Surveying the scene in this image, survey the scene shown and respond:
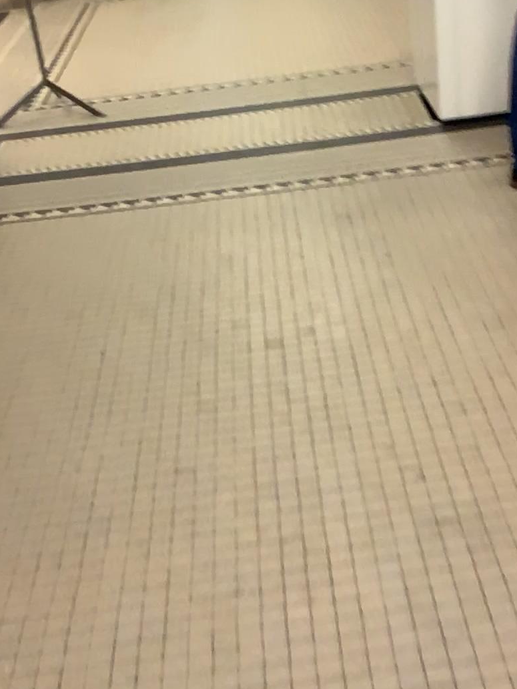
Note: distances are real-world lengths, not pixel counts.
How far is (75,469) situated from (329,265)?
3.72 ft

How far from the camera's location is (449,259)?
10.3 feet

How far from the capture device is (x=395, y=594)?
6.49ft

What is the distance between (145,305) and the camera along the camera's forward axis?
312cm

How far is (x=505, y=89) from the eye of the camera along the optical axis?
3917mm

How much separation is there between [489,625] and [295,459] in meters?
0.63

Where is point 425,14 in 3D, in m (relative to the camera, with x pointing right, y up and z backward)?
(0.65, 1.28, -4.06)

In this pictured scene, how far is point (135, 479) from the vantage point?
93.5 inches

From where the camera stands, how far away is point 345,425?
247cm

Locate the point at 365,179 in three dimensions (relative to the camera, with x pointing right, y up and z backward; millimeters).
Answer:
(384, 592, -3803)

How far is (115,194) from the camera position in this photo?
393 cm

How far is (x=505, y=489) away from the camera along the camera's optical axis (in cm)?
219

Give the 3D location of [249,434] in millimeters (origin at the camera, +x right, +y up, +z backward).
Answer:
(-19, -206, -2481)

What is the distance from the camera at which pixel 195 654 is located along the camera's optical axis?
6.25ft

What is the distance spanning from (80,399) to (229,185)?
1.46 m
